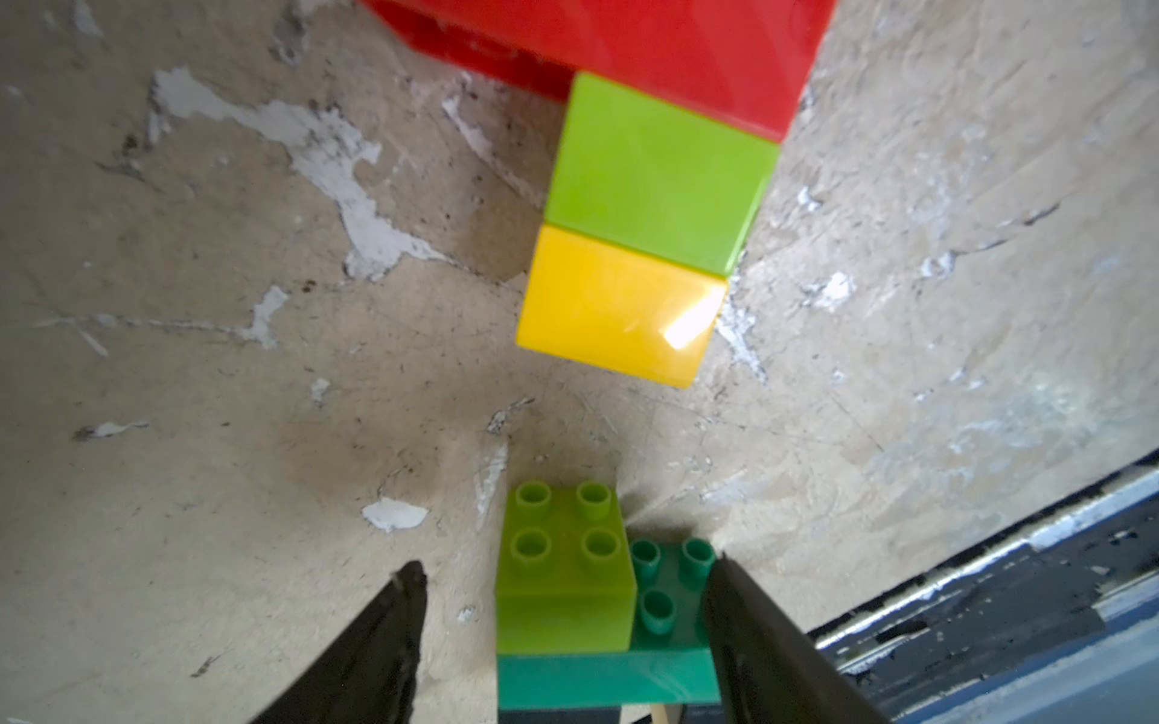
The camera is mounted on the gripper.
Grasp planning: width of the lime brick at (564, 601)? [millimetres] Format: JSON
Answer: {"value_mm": 31}
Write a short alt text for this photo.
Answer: Colorful toy building bricks on a worn, scuffed surface, with dark gripper fingers at the bottom edge.
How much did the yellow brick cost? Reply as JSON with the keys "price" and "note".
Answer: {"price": null, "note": "The price can't be told from the photo."}
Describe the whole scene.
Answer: A camera looks down on a worn beige surface with pale patches and scratches. Red, lime green and yellow toy bricks sit together near the top, while a lime brick with studs sits on a teal green one at the bottom, between two dark gripper fingers. A dark, worn edge runs along the lower right.
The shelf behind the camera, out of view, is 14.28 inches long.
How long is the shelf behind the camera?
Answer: 14.28 inches
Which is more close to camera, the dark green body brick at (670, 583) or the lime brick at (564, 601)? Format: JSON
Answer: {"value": "lime brick"}
